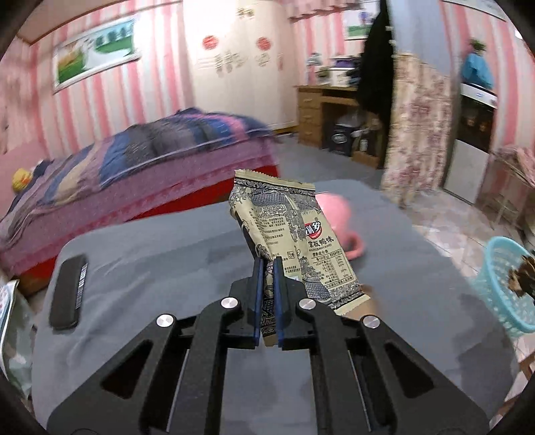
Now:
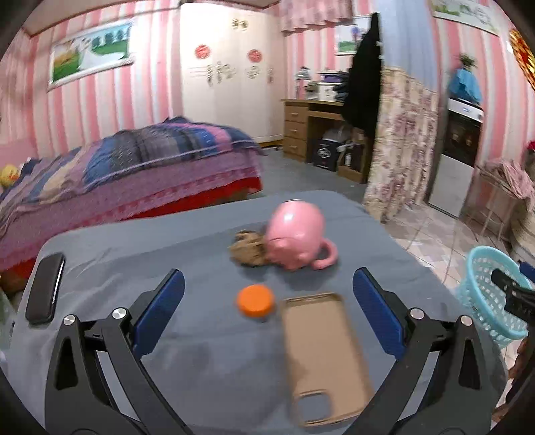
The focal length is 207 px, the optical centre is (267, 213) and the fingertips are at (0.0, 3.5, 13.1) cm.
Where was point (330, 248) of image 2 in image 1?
[358, 239]
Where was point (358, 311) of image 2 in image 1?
[388, 302]
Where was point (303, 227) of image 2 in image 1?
[333, 219]
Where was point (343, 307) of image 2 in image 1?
[374, 299]
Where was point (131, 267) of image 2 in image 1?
[159, 266]
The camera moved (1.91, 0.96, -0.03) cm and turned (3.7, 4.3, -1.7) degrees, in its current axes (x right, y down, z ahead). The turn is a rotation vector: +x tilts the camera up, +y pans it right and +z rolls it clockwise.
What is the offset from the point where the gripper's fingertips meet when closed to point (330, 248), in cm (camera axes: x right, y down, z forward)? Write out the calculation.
Match in image 1: (358, 239)
Lens distortion: too large to triangulate
Depth ≈ 29.0 cm
Right of the camera ≈ 9.2 cm
Down from the camera ≈ 5.1 cm
From the fingertips = (right, down, depth) - fingertips = (9.2, 5.1, 29.0) - (0.0, 3.5, 13.1) = (9.2, 1.6, 15.9) cm
Between the fingers? no
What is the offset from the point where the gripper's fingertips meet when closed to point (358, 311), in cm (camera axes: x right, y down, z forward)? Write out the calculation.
Match in image 1: (388, 302)
Lens distortion: too large to triangulate
Depth ≈ 20.7 cm
Right of the camera ≈ 10.8 cm
Down from the camera ≈ 11.6 cm
From the fingertips = (right, down, depth) - fingertips = (10.8, 11.6, 20.7) - (0.0, 3.5, 13.1) = (10.8, 8.1, 7.6) cm
Between the fingers? no
